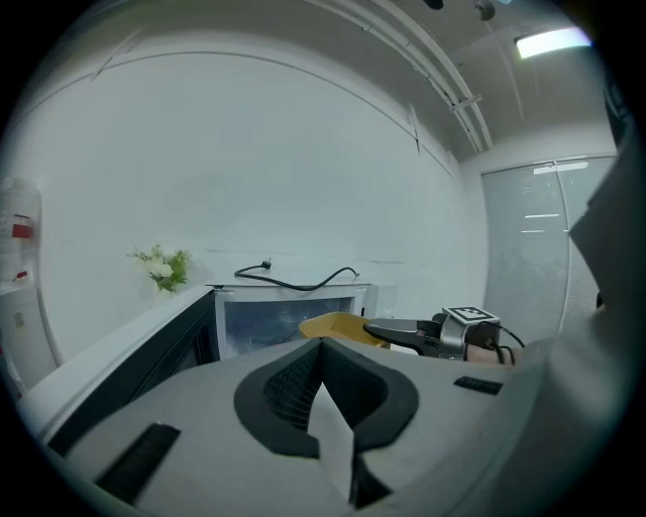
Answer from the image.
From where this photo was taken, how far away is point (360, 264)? About 78.3 cm.
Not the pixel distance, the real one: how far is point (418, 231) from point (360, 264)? About 61.5 cm.
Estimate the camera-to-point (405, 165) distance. About 98.0 cm.
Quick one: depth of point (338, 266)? About 72.4 cm.
